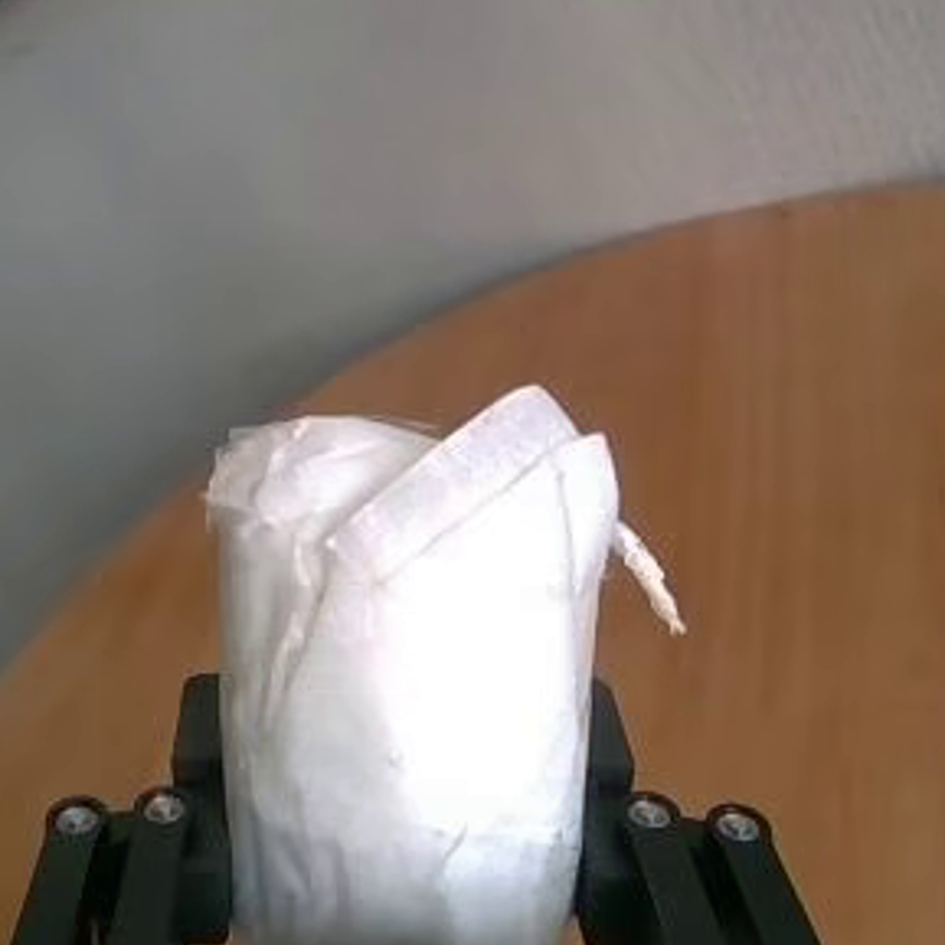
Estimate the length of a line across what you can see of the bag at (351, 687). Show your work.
Real size: about 4.0 cm
Opposite edges: (219, 696), (591, 673)
Size in pixels = sqrt((591 - 219)^2 + (696 - 673)^2) = 373 px
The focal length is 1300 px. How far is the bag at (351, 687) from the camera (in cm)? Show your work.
Depth = focal length * real size / size in pixels = 1300 * 4.0 / 373 = 13.9 cm
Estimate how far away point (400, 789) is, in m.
0.128
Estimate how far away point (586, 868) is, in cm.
13.6
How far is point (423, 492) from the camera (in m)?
0.132
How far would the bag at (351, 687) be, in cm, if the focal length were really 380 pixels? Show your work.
Depth = focal length * real size / size in pixels = 380 * 4.0 / 373 = 4.1 cm
